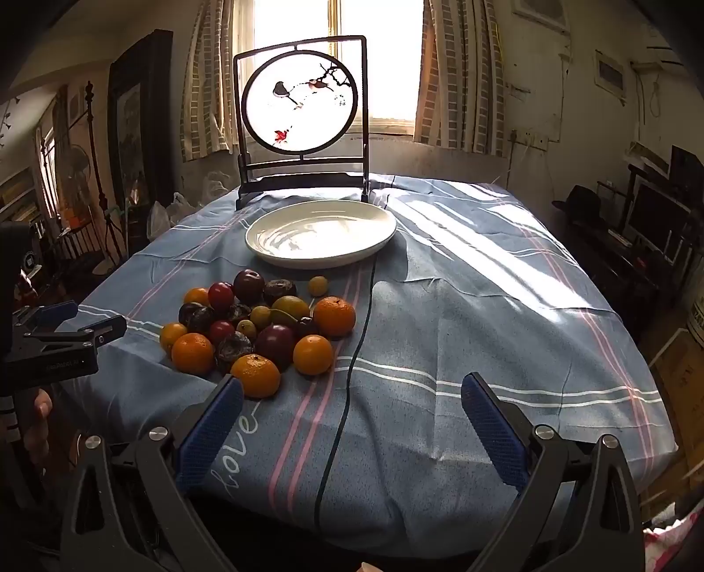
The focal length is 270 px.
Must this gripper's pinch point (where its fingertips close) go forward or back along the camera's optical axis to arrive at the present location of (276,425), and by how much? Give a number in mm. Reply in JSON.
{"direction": "forward", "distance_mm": 54}

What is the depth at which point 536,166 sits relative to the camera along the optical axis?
1.041 m

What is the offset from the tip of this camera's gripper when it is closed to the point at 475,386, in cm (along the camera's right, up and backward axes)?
(4.7, 0.2, 3.4)

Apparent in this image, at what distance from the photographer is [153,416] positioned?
0.170 m

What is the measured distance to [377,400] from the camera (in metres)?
0.201

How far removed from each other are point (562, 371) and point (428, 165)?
1236 millimetres

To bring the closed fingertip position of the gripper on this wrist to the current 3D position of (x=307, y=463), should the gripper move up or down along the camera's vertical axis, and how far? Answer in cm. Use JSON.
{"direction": "down", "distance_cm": 7.6}

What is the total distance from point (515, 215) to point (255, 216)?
0.619m

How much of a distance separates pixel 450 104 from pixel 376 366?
1142mm

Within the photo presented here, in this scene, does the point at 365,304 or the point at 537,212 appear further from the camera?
the point at 537,212

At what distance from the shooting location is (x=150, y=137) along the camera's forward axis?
108.5 cm

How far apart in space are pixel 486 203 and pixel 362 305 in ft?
1.781

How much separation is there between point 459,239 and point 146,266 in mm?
612

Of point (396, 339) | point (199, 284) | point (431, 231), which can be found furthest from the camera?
point (431, 231)

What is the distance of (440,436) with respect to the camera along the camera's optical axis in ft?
0.579

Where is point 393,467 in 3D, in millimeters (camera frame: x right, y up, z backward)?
(26, -111, -154)

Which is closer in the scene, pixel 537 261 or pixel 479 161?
pixel 537 261

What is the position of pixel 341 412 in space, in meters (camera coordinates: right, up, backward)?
(-0.009, -0.088, -0.200)

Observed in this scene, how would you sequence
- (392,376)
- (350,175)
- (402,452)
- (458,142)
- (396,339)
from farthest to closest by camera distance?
(458,142), (350,175), (396,339), (392,376), (402,452)

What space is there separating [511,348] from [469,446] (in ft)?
0.414

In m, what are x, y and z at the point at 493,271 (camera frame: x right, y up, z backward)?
(0.215, 0.044, -0.379)

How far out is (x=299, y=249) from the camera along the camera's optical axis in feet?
1.403

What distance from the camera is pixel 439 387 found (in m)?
0.223

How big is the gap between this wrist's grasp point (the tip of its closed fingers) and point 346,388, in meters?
0.099

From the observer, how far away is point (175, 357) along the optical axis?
0.712ft

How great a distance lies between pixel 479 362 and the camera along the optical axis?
243 mm
